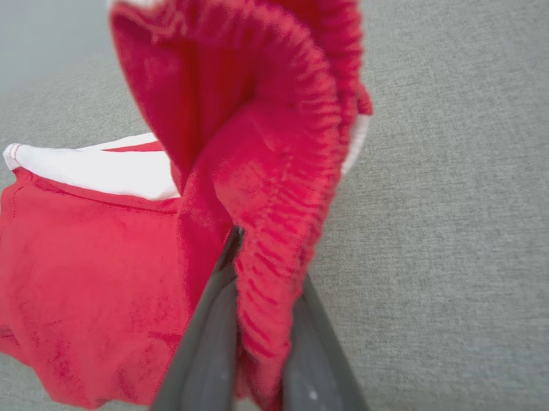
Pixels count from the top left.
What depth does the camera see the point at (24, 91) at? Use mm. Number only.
326

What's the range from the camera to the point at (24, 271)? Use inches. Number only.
6.6

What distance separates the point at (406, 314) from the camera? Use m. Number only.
0.127

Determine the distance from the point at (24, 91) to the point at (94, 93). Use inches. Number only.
6.2

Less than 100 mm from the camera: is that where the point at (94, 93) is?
no

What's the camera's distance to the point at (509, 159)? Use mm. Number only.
142

